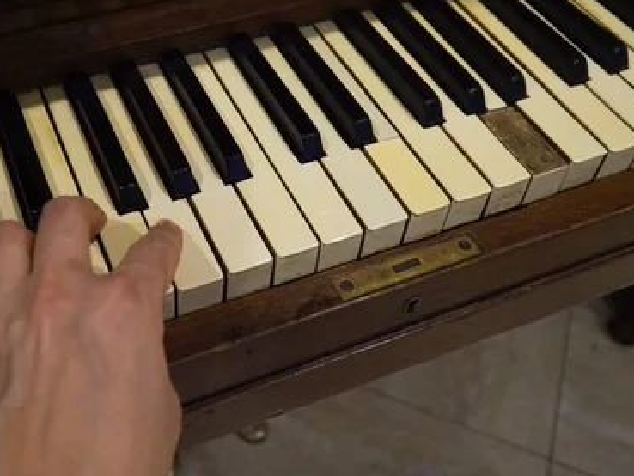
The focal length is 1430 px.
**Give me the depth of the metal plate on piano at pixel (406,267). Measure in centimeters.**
68.5 cm, roughly.

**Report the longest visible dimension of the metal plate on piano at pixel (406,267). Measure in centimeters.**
It measures roughly 7.2 cm.

